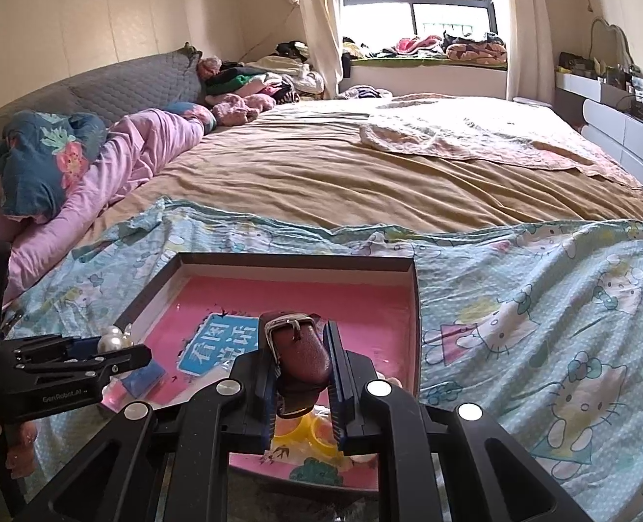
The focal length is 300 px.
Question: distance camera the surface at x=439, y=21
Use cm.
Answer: I'd estimate 220.2 cm.

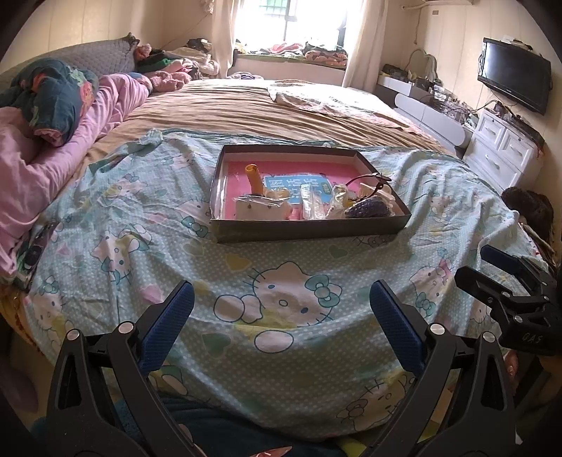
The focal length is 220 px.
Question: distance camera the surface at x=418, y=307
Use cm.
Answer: I'd estimate 21.5 cm.

